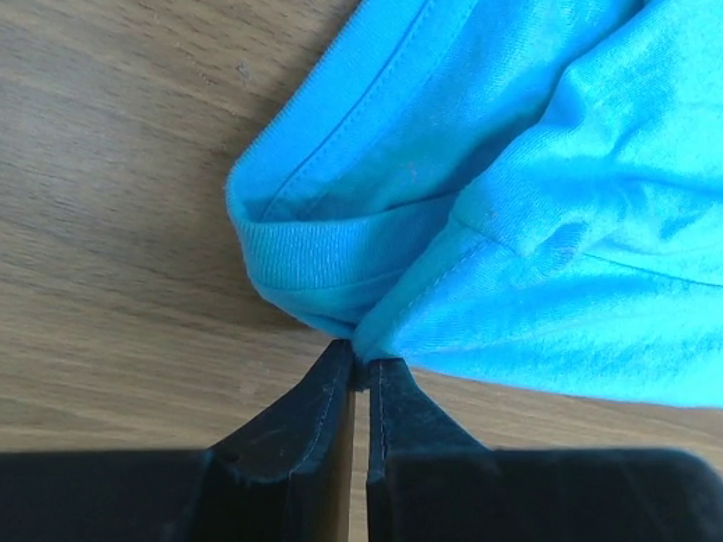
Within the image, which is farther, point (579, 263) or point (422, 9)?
point (579, 263)

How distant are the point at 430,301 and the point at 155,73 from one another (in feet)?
0.271

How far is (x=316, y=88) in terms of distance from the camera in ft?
0.404

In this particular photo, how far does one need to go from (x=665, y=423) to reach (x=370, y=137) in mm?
180

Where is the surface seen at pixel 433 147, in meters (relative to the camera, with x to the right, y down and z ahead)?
(0.018, -0.031, 0.136)

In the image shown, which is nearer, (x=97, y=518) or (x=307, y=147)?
(x=97, y=518)

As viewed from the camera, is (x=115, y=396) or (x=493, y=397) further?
(x=493, y=397)

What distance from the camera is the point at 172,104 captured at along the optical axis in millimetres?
120

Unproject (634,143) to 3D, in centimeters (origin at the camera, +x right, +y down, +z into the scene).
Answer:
(7.4, -3.5, 14.6)

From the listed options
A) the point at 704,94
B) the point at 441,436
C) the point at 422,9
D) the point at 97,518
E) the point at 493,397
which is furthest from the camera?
the point at 493,397

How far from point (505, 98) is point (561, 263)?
0.047 m

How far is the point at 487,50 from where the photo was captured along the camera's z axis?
0.128 metres

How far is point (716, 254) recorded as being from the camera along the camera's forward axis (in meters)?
0.169

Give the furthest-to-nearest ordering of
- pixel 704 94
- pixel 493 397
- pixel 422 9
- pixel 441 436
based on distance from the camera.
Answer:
pixel 493 397 → pixel 704 94 → pixel 422 9 → pixel 441 436

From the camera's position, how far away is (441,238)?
144 mm

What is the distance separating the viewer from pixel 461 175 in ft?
0.465

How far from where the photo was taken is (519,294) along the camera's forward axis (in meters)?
0.153

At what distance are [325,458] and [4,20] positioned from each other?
0.330 feet

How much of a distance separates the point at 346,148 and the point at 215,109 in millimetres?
31

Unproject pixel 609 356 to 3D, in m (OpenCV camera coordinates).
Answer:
(0.081, 0.028, 0.173)

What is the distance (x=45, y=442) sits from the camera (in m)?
0.154

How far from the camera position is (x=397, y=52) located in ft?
0.405
